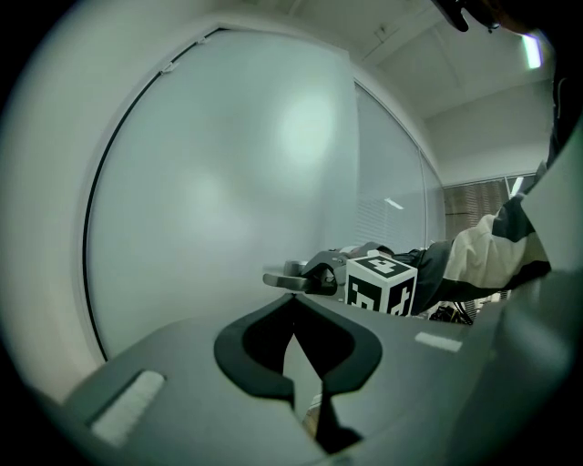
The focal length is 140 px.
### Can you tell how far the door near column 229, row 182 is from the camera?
Around 38.5 centimeters

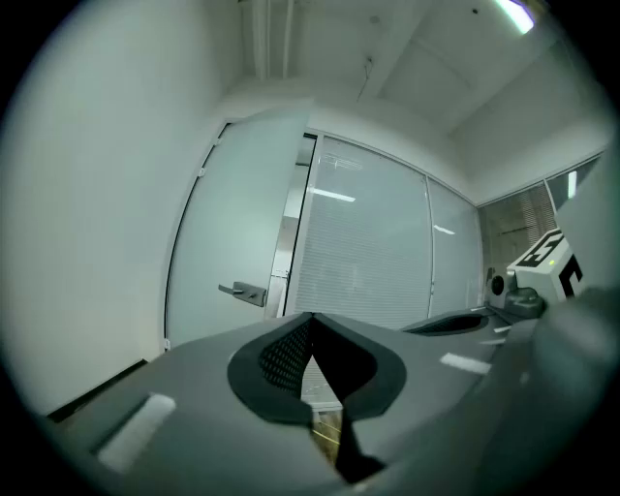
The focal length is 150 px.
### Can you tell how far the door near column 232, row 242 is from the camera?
Around 66.1 centimeters

